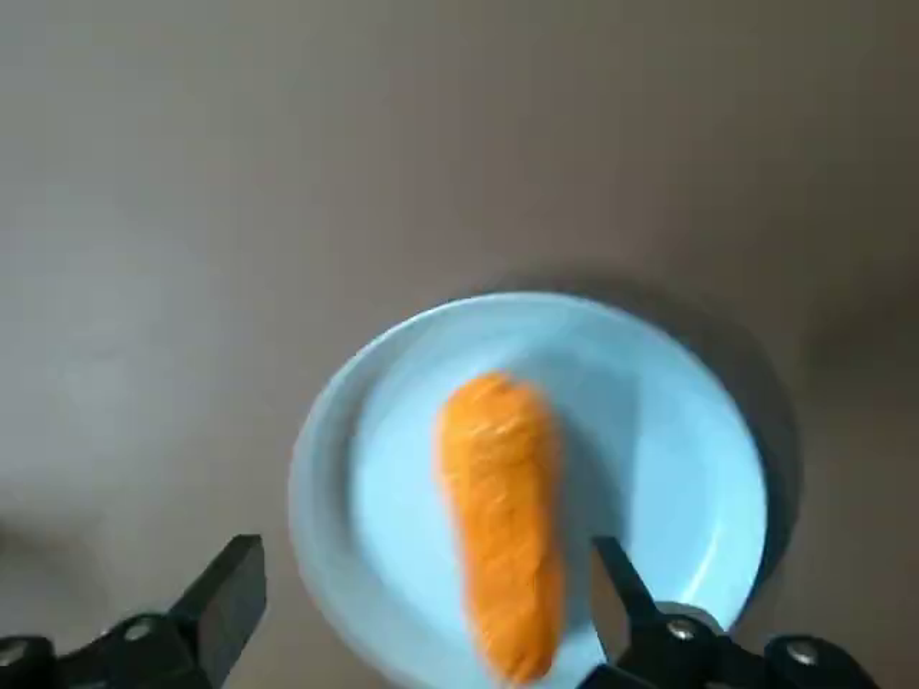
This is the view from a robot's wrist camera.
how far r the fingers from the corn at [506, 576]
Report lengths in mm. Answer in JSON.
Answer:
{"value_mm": 67}
